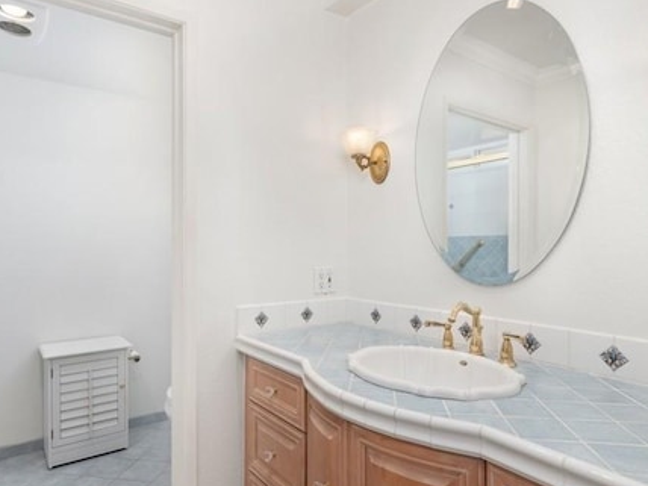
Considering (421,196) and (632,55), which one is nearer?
(632,55)

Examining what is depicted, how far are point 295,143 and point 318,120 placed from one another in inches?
7.3

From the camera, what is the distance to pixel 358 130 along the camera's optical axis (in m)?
1.91

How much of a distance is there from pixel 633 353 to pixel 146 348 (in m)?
2.98

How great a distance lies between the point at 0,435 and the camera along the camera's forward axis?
2585 mm

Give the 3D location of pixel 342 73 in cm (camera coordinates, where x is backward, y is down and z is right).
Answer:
(-212, -85, 9)

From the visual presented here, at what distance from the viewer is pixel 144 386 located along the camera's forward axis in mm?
3107

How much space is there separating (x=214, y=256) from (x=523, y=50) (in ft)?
4.42

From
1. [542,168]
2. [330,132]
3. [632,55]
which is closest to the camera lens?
[632,55]

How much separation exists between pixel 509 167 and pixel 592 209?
1.06 ft

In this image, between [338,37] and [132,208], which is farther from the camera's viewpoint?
[132,208]

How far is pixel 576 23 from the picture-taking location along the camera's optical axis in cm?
128

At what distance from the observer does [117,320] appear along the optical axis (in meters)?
3.00

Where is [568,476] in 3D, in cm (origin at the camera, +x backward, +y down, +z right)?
(-72, 40, 42)

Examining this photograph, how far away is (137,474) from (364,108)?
242 centimetres

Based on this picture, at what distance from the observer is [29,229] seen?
107 inches

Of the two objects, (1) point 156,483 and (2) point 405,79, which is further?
(1) point 156,483

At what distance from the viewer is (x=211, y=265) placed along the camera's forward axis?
1681 mm

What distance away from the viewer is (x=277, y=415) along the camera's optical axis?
4.85 feet

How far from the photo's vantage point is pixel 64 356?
251 cm

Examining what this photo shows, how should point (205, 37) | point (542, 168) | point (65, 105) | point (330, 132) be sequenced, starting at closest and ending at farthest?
point (542, 168) < point (205, 37) < point (330, 132) < point (65, 105)

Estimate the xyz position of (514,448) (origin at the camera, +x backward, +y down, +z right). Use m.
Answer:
(-0.79, 0.39, 0.36)

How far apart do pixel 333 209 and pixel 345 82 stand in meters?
0.65
